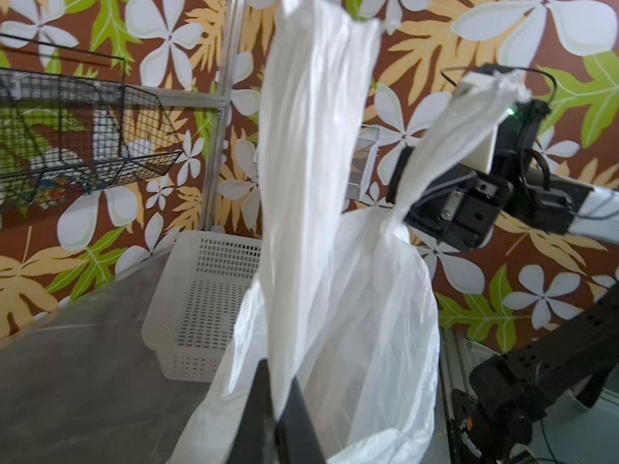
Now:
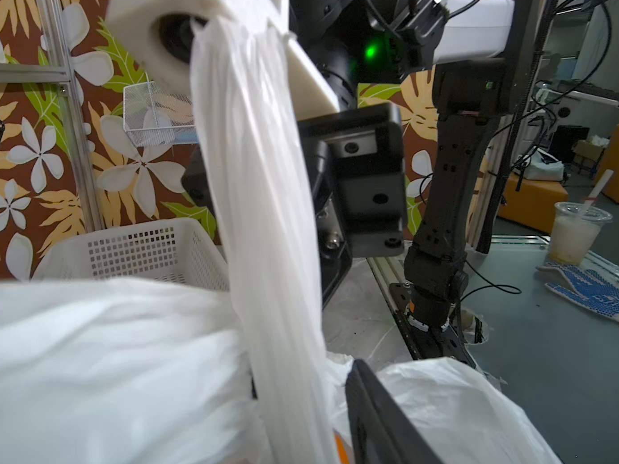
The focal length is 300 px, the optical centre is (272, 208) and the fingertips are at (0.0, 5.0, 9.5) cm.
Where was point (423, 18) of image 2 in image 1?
[550, 196]
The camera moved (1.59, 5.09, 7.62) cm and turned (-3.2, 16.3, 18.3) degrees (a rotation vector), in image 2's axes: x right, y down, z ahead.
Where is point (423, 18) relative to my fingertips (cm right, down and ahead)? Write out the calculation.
Match in image 1: (550, 196)
Lens distortion: small, but non-square pixels can throw off triangulation
Estimated depth ≈ 19.5 cm
Right of the camera ≈ 9.8 cm
Down from the camera ≈ -11.6 cm
From the fingertips = (right, down, depth) - fingertips = (9.8, -11.6, 19.5) - (0.0, 5.0, 9.5) = (9.8, -16.6, 10.0) cm
Between the fingers? no
